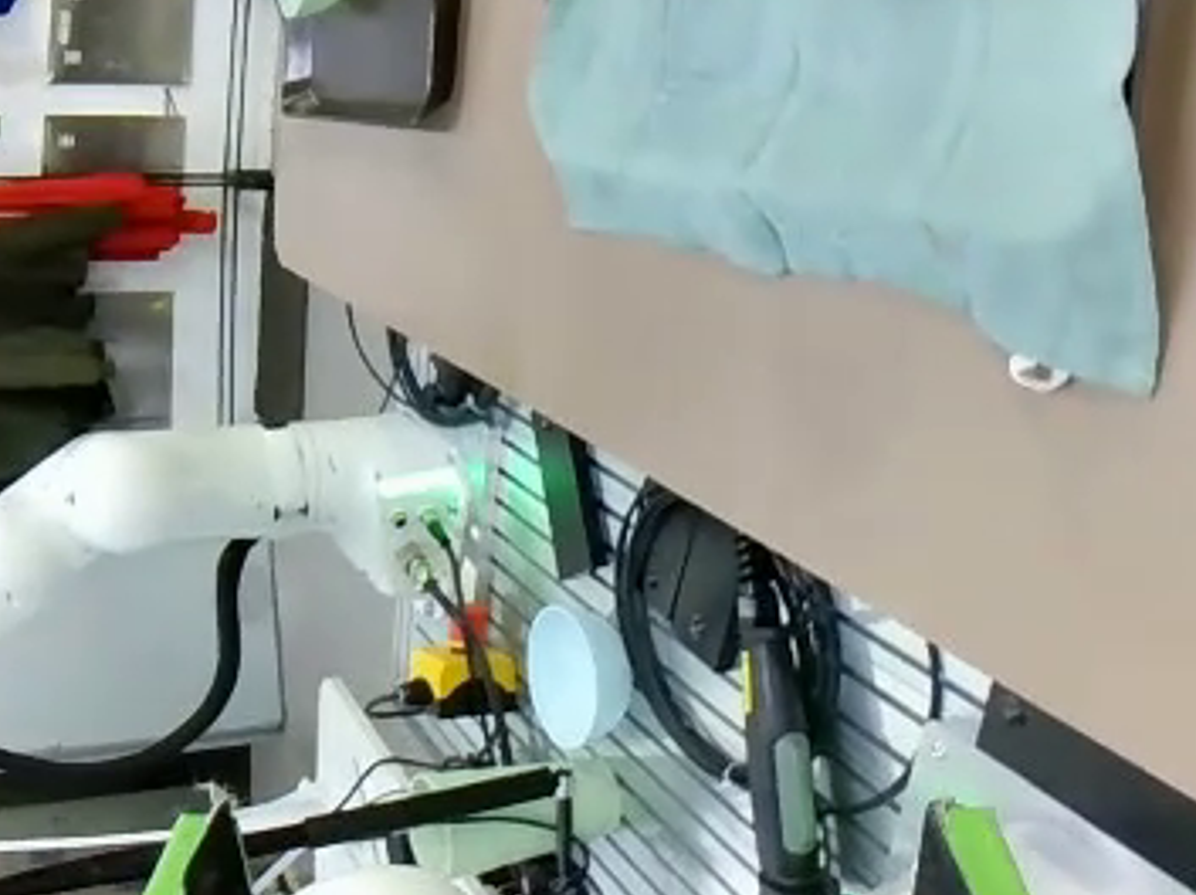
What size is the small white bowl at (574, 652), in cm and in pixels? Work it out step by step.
True size ~ 10.6 cm
Edges: (579, 611), (579, 747)
Apparent size = 747 - 611 = 136 px
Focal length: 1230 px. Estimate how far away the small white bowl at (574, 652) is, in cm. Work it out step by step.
Distance from the camera = focal length * true size / apparent size = 1230 * 10.6 / 136 = 95.9 cm
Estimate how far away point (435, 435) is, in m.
1.19
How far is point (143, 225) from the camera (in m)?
4.09
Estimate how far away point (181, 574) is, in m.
4.53
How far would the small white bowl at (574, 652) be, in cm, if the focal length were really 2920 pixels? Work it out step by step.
Distance from the camera = focal length * true size / apparent size = 2920 * 10.6 / 136 = 227.6 cm
